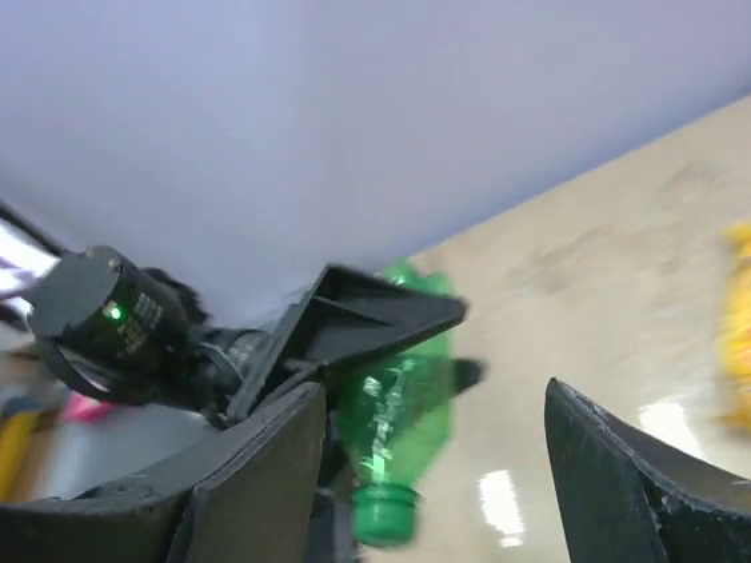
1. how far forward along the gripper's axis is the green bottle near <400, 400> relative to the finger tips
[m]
approximately 0.065 m
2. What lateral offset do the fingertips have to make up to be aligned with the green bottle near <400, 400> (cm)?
1.8 cm to the left
